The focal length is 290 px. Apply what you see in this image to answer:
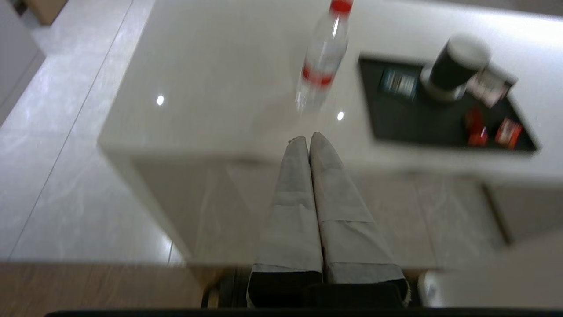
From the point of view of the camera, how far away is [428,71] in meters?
0.647

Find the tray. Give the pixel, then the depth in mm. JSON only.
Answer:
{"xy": [413, 127], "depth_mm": 581}

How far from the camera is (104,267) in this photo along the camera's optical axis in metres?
1.114

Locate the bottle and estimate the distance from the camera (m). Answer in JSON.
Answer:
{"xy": [323, 57], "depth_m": 0.476}

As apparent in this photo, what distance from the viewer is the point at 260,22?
26.96 inches

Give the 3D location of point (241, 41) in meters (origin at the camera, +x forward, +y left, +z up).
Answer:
(0.644, 0.091, 0.275)

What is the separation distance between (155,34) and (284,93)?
31.5 centimetres

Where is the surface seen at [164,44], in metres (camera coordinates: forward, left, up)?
(0.608, 0.249, 0.254)

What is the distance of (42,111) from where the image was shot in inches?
55.11

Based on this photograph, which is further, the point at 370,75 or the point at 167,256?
the point at 167,256

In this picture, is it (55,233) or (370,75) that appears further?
(55,233)

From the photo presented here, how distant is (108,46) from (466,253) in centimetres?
218.6

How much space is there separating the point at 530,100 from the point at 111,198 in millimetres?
1488

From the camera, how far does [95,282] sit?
3.570ft

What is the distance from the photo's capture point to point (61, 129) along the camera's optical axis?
1368mm

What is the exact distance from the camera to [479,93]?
656mm

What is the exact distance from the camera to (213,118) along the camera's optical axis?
52.8 cm

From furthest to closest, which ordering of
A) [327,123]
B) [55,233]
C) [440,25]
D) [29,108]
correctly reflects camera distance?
1. [29,108]
2. [55,233]
3. [440,25]
4. [327,123]

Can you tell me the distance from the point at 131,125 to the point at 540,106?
90.1 centimetres
